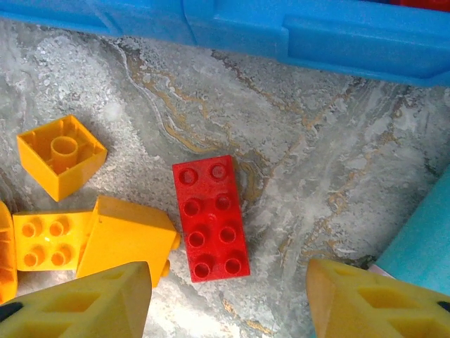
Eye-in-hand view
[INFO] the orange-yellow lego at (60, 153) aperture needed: 40 mm
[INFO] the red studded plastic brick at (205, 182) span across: 30 mm
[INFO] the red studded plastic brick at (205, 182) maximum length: 63 mm
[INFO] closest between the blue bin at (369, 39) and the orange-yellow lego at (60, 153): the blue bin
